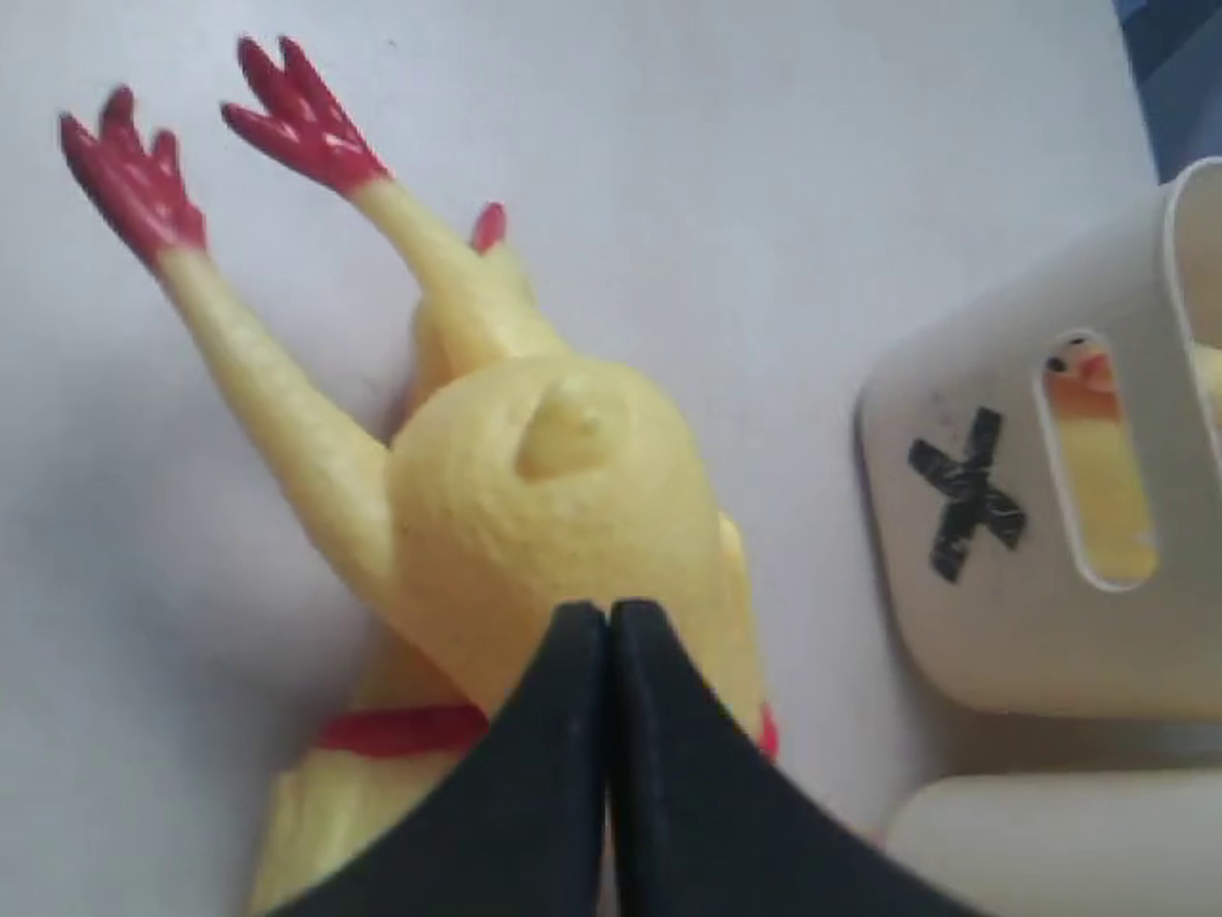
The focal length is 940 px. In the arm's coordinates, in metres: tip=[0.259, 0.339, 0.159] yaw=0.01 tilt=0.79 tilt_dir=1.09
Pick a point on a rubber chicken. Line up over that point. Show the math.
Rubber chicken: pixel (541, 482)
Spot straight below the gripper: (352, 700)
Offset right in the image ≈ 0.016 m
Offset up in the image ≈ 0.041 m
Image right, in the arm's axes = (cos(yaw), sin(yaw)) = (cos(0.01), sin(0.01)) = (1.000, 0.010)
Image up, in the arm's axes = (-sin(yaw), cos(yaw)) = (-0.010, 1.000)
Move = offset right · image right + offset up · image up = 0.016 · (1.000, 0.010) + 0.041 · (-0.010, 1.000) = (0.016, 0.041) m
Target = tip + move = (0.259, 0.339) + (0.016, 0.041) = (0.275, 0.380) m
Distance to move = √(0.016² + 0.041²) = 0.044 m
Already lined up (within 0.02 m)? 0.044 ≥ 0.02, so no
